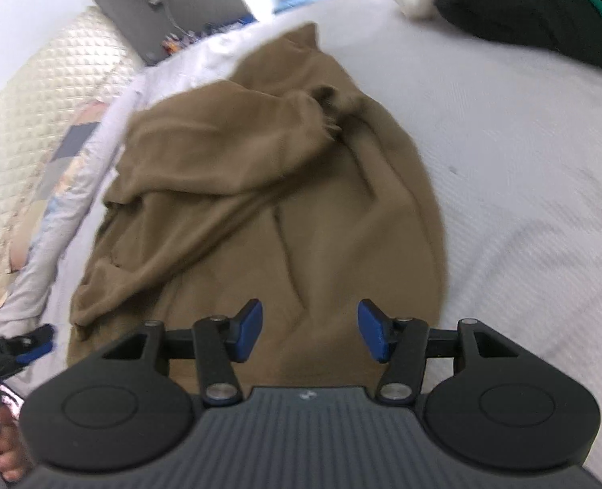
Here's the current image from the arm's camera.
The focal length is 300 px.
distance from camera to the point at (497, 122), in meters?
The depth of the point at (497, 122) is 0.262 m.
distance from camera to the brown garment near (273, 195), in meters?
The depth of the brown garment near (273, 195) is 0.318 m.
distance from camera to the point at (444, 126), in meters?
The depth of the point at (444, 126) is 0.291 m.
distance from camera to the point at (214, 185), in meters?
The depth of the point at (214, 185) is 0.322 m.
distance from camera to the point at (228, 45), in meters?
The depth of the point at (228, 45) is 0.744 m.
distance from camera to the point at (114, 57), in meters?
The depth of the point at (114, 57) is 0.969 m.
